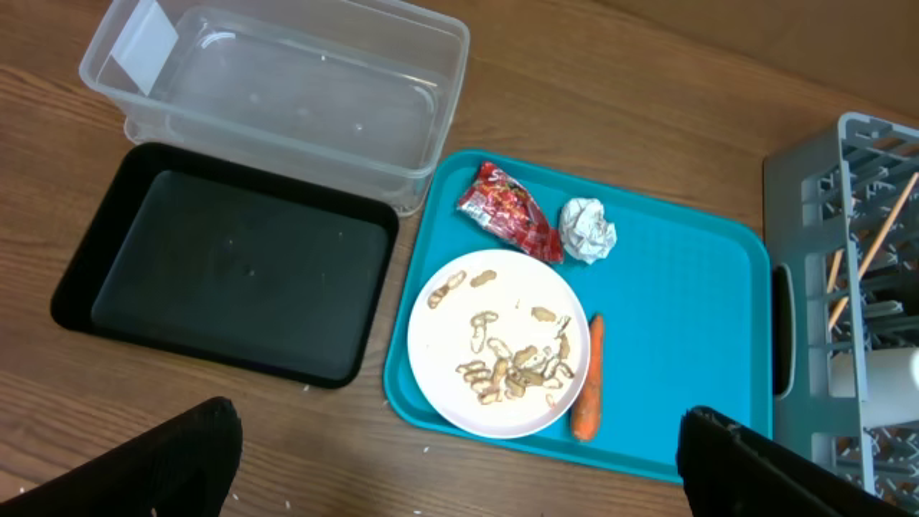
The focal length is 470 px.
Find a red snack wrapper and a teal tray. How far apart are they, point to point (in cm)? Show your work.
Red snack wrapper: at (496, 201), depth ≈ 50.9 cm
Teal tray: at (678, 287), depth ≈ 53.6 cm
Gap across the image ≈ 23.3 cm
Depth gap = 53.6 - 50.9 = 2.7 cm
Distance = sqrt(gap across the image^2 + depth gap^2) = sqrt(23.3^2 + 2.7^2) = 23.5 cm
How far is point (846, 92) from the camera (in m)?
0.677
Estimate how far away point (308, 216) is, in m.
0.488
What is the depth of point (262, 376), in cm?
43.8
